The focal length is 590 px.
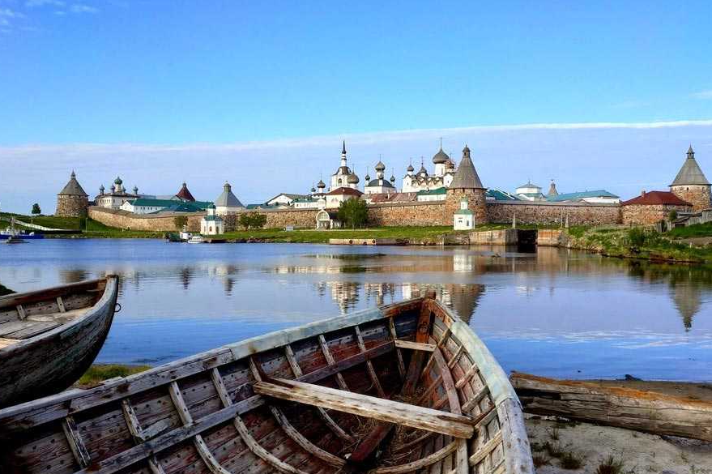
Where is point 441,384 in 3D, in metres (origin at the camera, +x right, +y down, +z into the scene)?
(1.01, 1.72, 6.95)

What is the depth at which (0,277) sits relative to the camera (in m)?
34.7

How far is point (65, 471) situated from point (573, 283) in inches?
1143

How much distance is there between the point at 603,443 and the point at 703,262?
3850cm

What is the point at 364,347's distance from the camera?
7.65 meters

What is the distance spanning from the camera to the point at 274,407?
6.01m

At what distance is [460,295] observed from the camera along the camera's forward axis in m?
25.4

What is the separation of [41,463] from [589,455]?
5.37 metres

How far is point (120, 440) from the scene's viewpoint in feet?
15.3

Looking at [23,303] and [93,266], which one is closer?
[23,303]

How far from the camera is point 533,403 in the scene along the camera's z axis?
7627 mm

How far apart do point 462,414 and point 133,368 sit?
8.10m

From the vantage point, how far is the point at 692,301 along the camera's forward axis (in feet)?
73.2

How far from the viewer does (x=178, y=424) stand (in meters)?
5.17

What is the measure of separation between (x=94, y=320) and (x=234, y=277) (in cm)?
2588

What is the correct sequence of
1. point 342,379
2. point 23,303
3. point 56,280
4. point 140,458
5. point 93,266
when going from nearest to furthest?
point 140,458 → point 342,379 → point 23,303 → point 56,280 → point 93,266

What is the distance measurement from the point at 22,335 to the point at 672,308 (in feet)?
66.0

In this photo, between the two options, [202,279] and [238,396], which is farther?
[202,279]

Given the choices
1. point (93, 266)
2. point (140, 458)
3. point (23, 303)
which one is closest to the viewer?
point (140, 458)

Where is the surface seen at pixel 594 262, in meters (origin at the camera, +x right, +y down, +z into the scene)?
(18.04, 1.91, 44.27)

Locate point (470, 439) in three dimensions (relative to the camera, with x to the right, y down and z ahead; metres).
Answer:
(0.98, 1.73, 5.08)

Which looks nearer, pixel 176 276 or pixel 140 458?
pixel 140 458

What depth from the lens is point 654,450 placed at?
658 cm
